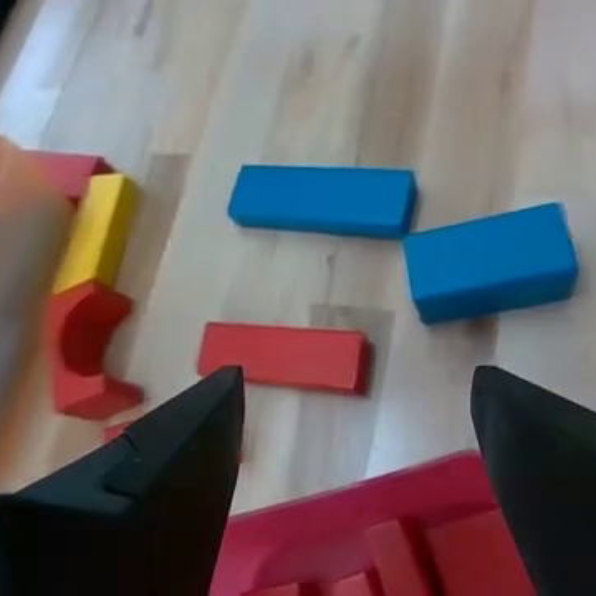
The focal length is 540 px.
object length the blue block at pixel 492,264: 6cm
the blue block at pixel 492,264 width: 4cm
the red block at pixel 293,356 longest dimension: 8cm
